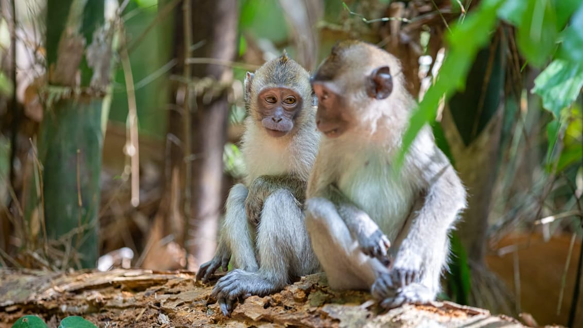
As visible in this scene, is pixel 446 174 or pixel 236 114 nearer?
pixel 446 174

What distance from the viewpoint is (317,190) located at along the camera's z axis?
452cm

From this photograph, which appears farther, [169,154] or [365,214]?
[169,154]

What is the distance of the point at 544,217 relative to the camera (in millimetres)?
10391

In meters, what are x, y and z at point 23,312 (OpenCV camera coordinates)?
(-2.77, 1.54, 5.95)

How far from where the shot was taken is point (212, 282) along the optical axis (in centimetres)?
571

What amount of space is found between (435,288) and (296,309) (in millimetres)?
1091

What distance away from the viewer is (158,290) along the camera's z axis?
5.77 m

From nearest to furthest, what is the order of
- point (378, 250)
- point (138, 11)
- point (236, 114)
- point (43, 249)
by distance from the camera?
point (378, 250) → point (43, 249) → point (138, 11) → point (236, 114)

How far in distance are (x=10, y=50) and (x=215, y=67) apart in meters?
3.26

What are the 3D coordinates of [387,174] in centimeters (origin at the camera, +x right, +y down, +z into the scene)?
(73, 8, 439)

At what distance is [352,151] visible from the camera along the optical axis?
4430mm

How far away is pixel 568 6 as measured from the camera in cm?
236

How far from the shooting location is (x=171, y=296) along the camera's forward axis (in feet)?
18.3

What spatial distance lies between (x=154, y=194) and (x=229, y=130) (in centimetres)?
205

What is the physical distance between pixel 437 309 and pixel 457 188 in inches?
36.5

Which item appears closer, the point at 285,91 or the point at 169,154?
the point at 285,91

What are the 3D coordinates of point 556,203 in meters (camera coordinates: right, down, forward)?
(5.65, 0.83, 12.22)

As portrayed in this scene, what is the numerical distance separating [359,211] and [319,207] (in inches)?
11.7

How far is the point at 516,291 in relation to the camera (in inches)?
301

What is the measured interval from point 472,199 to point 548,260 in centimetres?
225

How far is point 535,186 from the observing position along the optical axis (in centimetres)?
991

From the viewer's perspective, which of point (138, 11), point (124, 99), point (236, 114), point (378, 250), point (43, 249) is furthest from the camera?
point (124, 99)
